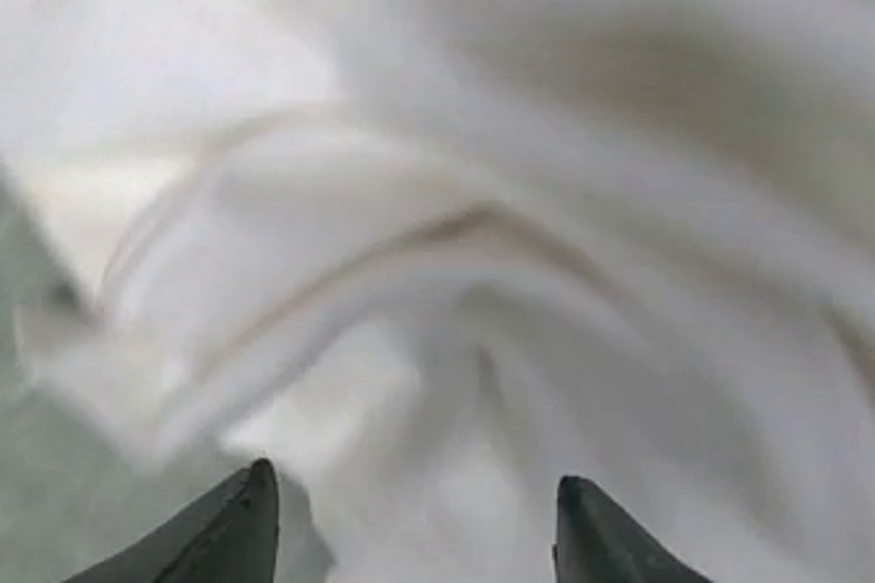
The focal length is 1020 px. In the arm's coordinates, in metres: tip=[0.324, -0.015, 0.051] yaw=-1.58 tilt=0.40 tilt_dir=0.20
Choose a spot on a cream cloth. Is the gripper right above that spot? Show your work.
Cream cloth: pixel (761, 134)
Where the gripper would land: (443, 369)
Error right in the image ≈ 0.050 m
Error up in the image ≈ 0.044 m
Image right, in the arm's axes = (cos(yaw), sin(yaw)) = (cos(-1.58), sin(-1.58)) = (-0.009, -1.000)
Image up, in the arm's axes = (-sin(yaw), cos(yaw)) = (1.000, -0.009)
Move = error right × image right + error up × image up = 0.050 × (-0.009, -1.000) + 0.044 × (1.000, -0.009) = (0.044, -0.050) m
New position = tip + move = (0.324, -0.015) + (0.044, -0.050) = (0.368, -0.065) m
Length of the move = √(0.044² + (-0.050)²) = 0.067 m
Lined up (within 0.02 m)? 0.067 ≥ 0.02, so no
